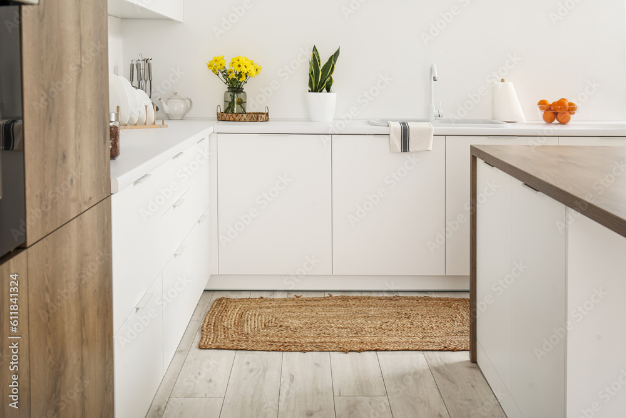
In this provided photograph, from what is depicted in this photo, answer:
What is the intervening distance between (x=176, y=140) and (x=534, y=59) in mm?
2350

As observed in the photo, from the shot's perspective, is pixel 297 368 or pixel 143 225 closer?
pixel 143 225

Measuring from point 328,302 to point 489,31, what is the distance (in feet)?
6.24

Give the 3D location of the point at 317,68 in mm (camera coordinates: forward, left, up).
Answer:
(3498, -27, 805)

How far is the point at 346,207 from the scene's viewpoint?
3.20m

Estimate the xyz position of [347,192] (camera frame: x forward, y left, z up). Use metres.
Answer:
(3.19, -0.18, 0.09)

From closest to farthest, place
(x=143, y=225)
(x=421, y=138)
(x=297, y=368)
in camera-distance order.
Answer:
(x=143, y=225) < (x=297, y=368) < (x=421, y=138)

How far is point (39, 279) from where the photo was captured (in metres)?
1.03

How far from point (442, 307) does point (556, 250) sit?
1.60 m

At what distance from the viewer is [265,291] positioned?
334 centimetres

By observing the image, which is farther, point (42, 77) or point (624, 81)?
point (624, 81)

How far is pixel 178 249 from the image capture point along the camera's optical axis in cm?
237

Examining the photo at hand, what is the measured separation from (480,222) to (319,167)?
1.13 meters

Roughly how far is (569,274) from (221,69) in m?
2.51

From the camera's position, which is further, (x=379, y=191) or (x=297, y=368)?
(x=379, y=191)

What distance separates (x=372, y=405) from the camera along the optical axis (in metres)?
2.09

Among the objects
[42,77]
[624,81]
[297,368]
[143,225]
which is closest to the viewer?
[42,77]

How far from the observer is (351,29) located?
366 centimetres

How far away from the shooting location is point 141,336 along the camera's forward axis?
1.81 m

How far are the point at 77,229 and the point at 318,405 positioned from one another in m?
1.18

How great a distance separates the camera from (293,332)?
272 cm

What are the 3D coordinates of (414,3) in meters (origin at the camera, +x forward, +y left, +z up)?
(3.63, -0.61, 1.22)

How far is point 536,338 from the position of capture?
164cm
